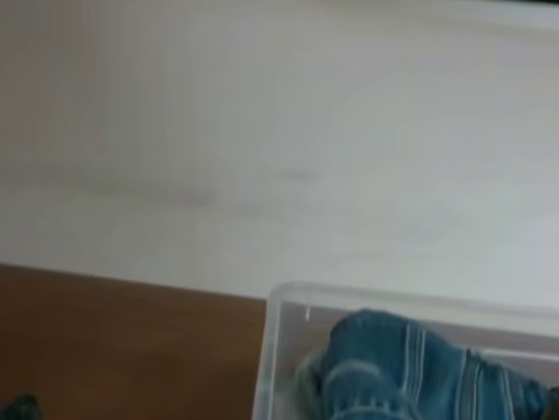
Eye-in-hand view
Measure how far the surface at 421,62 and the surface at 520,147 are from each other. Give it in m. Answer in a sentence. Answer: That's roughly 0.15 m.
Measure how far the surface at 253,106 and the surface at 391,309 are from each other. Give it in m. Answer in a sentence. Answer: That's roughly 0.31 m.
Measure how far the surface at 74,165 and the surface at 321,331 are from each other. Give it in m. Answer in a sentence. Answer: That's roughly 0.41 m.
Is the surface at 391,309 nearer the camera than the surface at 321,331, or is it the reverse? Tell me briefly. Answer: Looks like the surface at 321,331.
